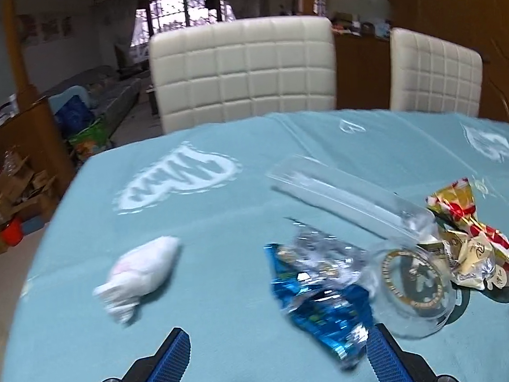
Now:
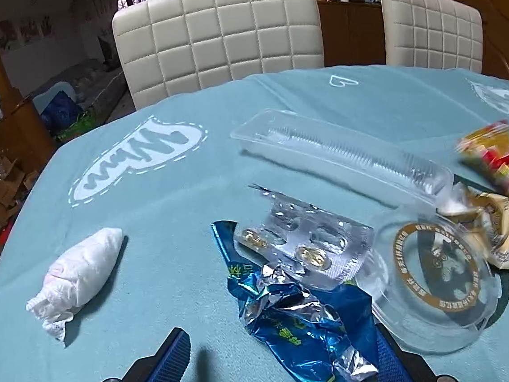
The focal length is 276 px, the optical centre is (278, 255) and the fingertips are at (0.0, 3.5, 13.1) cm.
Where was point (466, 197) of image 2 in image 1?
[439, 233]
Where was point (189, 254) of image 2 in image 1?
[237, 263]
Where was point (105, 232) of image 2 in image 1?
[166, 239]
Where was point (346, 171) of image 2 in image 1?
[353, 211]
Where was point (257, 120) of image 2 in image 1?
[286, 163]
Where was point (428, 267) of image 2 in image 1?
[406, 280]
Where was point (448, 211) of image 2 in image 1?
[424, 242]
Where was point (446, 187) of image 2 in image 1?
[427, 225]
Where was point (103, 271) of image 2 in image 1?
[166, 269]
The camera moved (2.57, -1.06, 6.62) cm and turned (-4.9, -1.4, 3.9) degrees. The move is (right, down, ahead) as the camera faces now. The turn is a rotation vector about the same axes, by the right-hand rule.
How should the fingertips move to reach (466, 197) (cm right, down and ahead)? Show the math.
In image 1: (439, 233)
Lens distortion: too large to triangulate
Estimated depth ≈ 14.4 cm
Right of the camera ≈ 12.1 cm
Down from the camera ≈ -3.7 cm
Offset = (right, down, depth) - fingertips = (12.1, -3.7, 14.4) - (0.0, 3.5, 13.1) = (12.1, -7.2, 1.3) cm
Between the fingers? no
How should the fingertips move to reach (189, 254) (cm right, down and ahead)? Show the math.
In image 1: (237, 263)
Lens distortion: small
Without the rotation = (237, 263) rotated by (4.9, 1.4, -3.9) degrees = (244, 242)
Parallax in x = 244 - 189 = 55 px
Pixels from centre = 244 - 278 = -34 px
Depth = (focal length × move right - pixels from centre × move ahead) / parallax = (276 × 2.57 - (-34) × 6.62) / 55 = (709.32 - (-225.08)) / 55 = 934.4 / 55 = 17.0 cm
Right of the camera ≈ -5.7 cm
Down from the camera ≈ -0.1 cm
Offset = (right, down, depth) - fingertips = (-5.7, -0.1, 17.0) - (0.0, 3.5, 13.1) = (-5.7, -3.6, 3.9) cm
Between the fingers? no
